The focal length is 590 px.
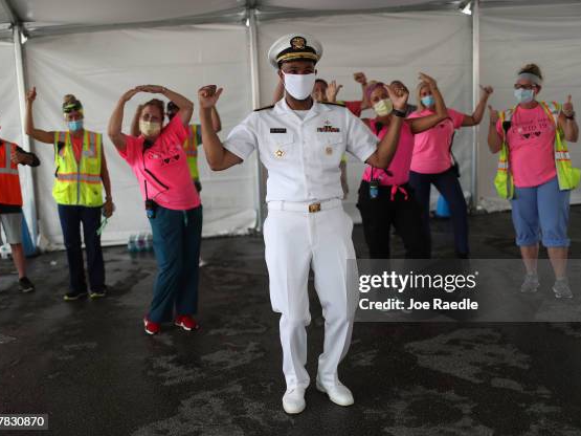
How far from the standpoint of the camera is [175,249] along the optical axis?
431 centimetres

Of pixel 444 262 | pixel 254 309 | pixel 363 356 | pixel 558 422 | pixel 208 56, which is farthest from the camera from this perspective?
pixel 208 56

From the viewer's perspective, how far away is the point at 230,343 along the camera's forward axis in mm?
4214

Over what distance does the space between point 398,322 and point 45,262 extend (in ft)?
16.3

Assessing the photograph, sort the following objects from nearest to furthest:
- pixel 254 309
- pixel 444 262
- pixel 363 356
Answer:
pixel 363 356 < pixel 254 309 < pixel 444 262

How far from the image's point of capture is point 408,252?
4.58 meters

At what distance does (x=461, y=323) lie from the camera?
4382 millimetres

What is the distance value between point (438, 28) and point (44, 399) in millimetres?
7688

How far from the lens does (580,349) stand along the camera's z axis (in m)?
3.77

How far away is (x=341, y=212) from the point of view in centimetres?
305

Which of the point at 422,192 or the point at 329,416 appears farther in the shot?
the point at 422,192

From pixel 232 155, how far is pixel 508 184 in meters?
2.85

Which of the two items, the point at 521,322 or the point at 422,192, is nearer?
the point at 521,322

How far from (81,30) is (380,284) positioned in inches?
223

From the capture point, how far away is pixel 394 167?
174 inches

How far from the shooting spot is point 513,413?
9.74ft

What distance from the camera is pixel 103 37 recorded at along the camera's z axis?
26.6ft

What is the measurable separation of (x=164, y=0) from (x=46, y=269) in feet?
12.0

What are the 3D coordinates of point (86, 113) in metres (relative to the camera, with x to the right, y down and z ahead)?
(-2.85, -1.46, 8.18)

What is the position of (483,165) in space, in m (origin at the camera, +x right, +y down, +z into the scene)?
(3.09, -0.85, 9.40)

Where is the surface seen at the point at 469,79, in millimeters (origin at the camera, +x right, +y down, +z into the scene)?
(2795, -2165, 9156)

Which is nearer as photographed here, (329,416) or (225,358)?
(329,416)

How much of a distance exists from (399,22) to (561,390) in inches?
269
